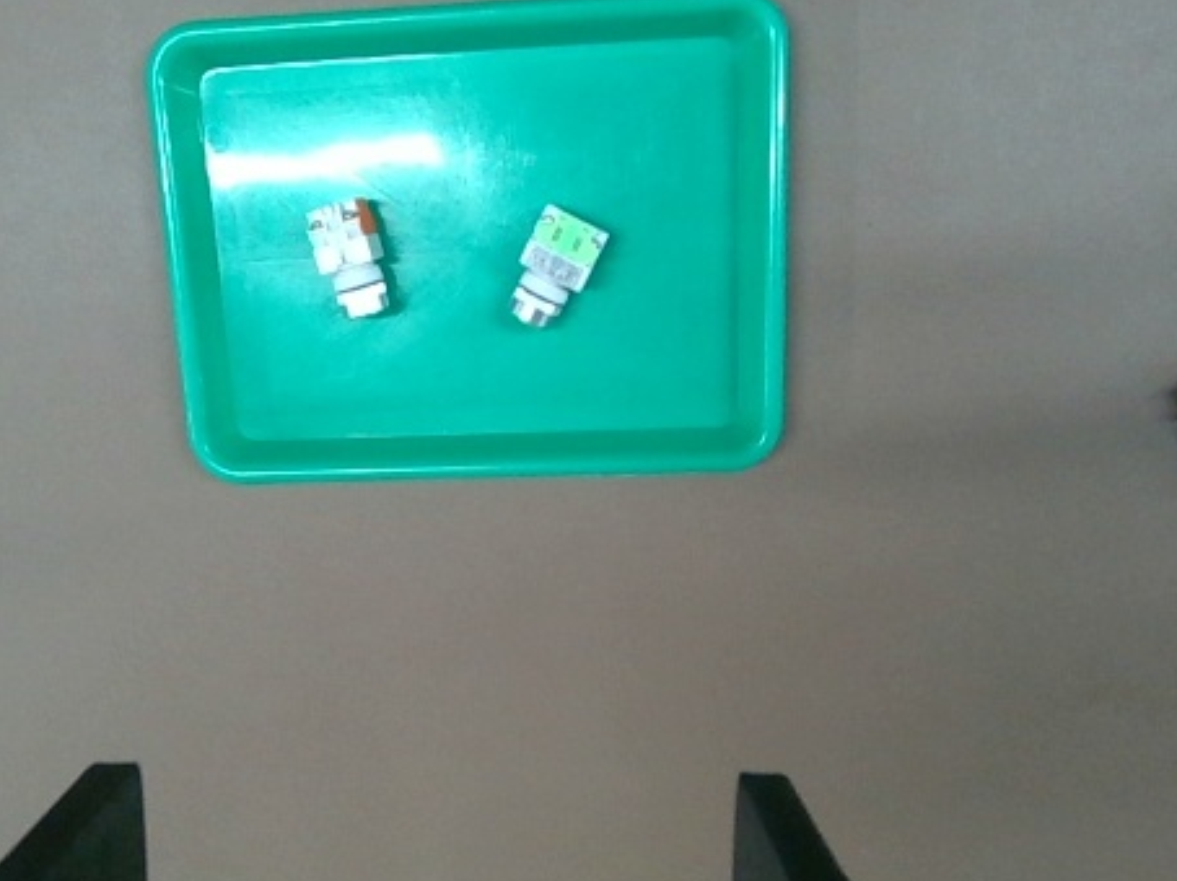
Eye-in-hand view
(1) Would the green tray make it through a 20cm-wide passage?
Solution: no
